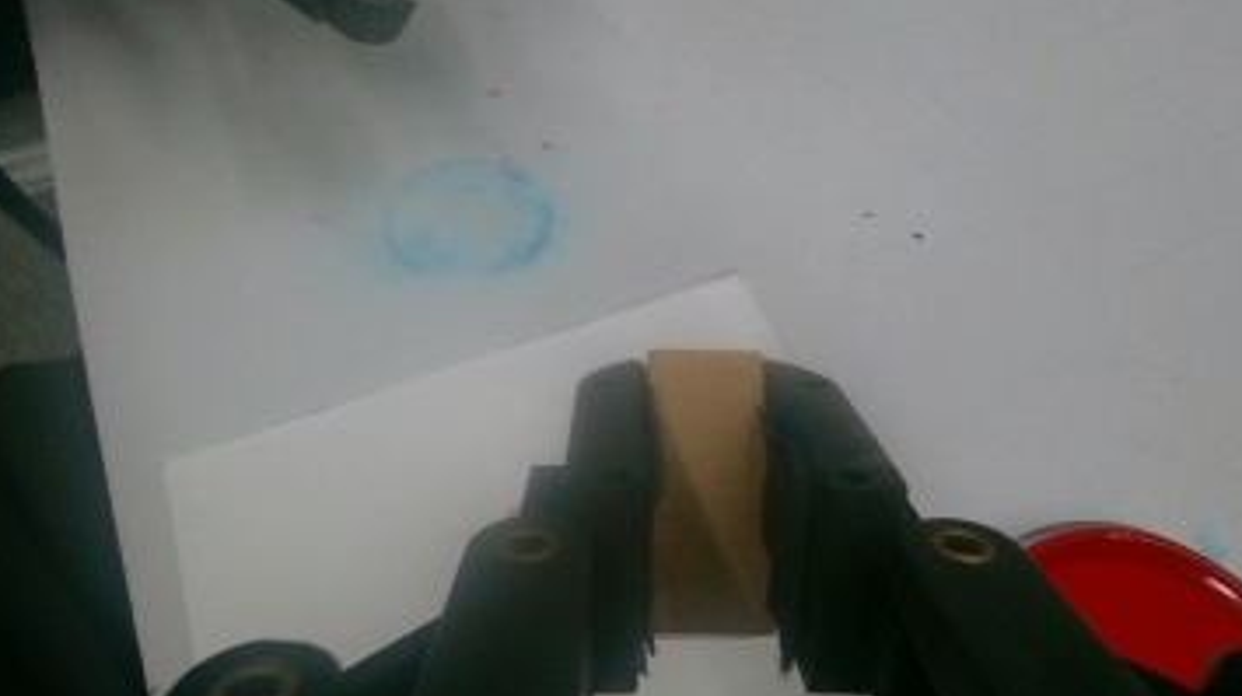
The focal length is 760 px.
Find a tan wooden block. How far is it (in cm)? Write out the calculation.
Pixel: (708, 494)
Edge pixels: (706, 350), (713, 629)
Size in the image = √((713 − 706)² + (629 − 350)²) = 279 px
Real size ≈ 3.7 cm
Distance from the camera = focal length × real size ÷ size in the image = 760 × 3.7 ÷ 279 = 10.1 cm
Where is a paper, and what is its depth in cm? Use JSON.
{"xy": [407, 494], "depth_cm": 17.9}
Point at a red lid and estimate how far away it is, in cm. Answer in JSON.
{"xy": [1149, 599], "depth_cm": 16.1}
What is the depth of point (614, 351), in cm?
20.0
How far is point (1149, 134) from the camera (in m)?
0.250
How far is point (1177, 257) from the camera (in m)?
0.225
